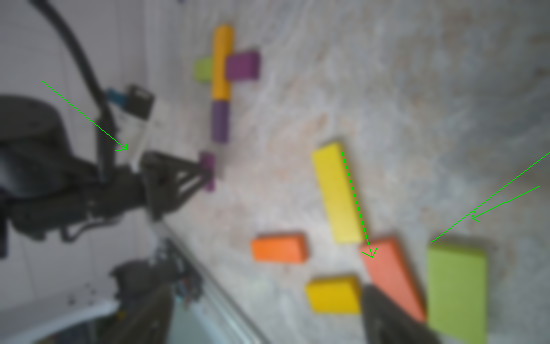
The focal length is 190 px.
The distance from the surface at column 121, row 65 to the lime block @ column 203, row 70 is 43.7cm.
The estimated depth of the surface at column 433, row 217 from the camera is 15.3cm.
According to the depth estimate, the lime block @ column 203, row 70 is 32.5cm from the camera.
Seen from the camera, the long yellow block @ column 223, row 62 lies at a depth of 28.9cm.
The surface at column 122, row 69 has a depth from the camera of 57.8cm.
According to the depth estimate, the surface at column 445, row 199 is 14.7cm from the camera.
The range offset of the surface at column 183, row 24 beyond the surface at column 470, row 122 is 25.0cm.
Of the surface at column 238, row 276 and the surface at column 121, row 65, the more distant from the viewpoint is the surface at column 121, row 65.
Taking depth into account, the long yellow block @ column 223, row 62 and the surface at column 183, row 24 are 18.7cm apart.
